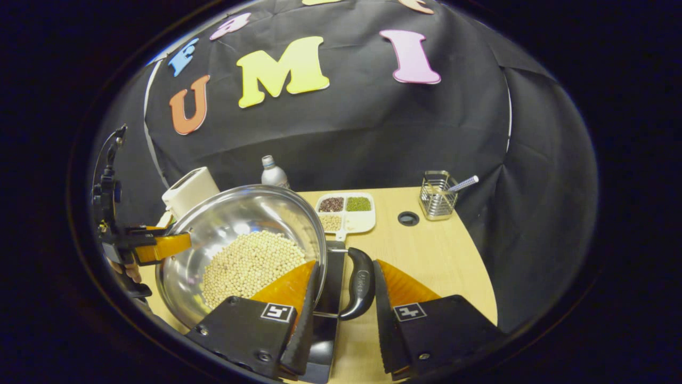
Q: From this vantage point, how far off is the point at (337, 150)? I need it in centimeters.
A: 58.8
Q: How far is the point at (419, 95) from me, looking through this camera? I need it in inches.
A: 16.8
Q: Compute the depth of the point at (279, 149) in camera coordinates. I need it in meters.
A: 0.597
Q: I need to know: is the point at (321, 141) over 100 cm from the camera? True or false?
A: false
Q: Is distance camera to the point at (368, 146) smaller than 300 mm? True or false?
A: false
